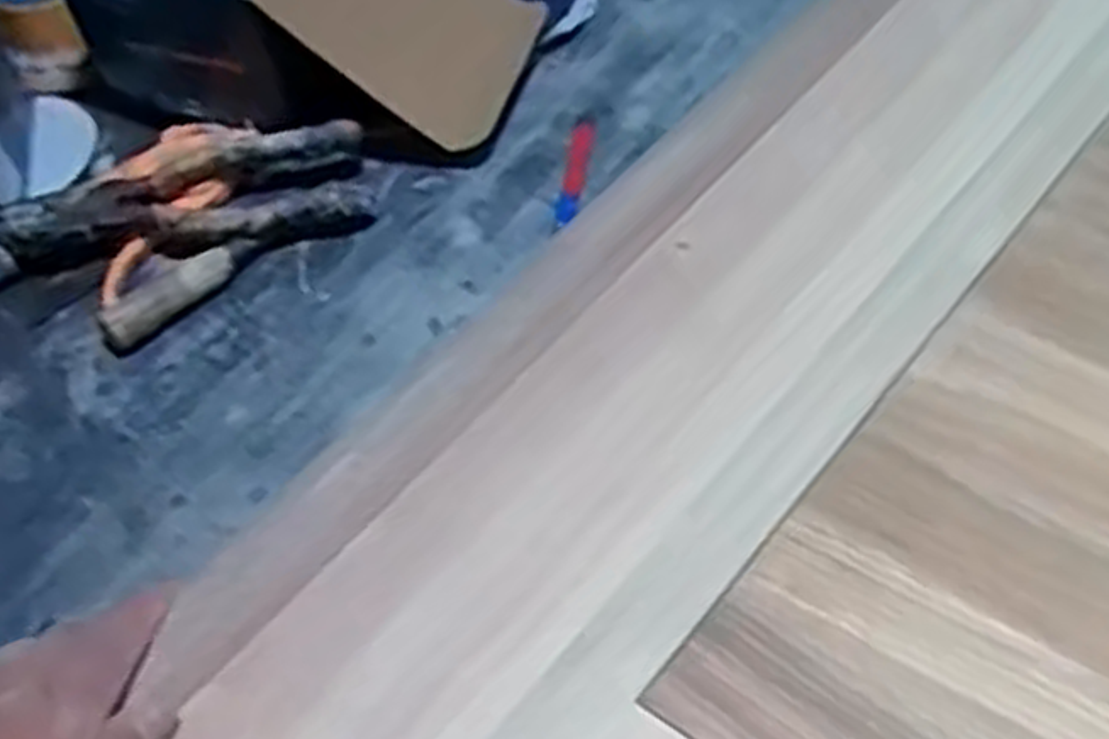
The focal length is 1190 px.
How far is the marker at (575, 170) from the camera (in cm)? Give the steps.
Opposite edges: (587, 115), (563, 226)
Real size across the line of sight ≈ 6.3 cm
Size in the image = sqrt((587 - 563)^2 + (226 - 115)^2) = 114 px
Depth = focal length * real size / size in the image = 1190 * 6.3 / 114 = 65.8 cm
